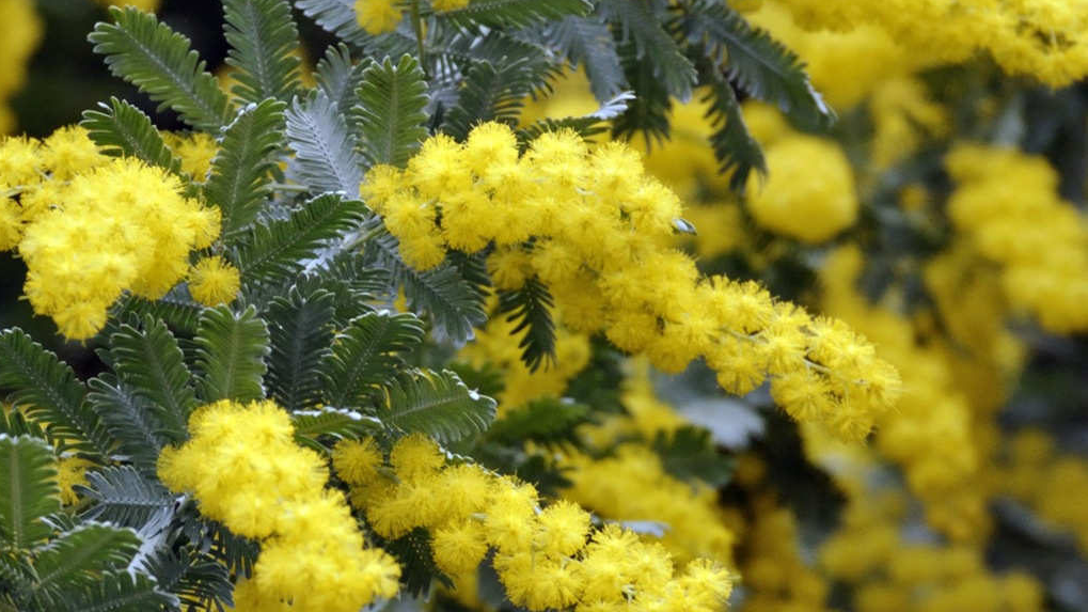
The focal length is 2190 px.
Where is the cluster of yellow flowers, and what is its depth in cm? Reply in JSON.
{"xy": [625, 267], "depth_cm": 39.5}
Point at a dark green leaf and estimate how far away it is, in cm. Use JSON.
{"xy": [40, 387], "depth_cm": 38.9}
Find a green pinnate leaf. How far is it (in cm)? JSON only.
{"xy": [162, 67], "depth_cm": 41.3}
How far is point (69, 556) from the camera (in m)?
0.36
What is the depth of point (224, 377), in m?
0.37
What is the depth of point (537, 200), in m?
0.38
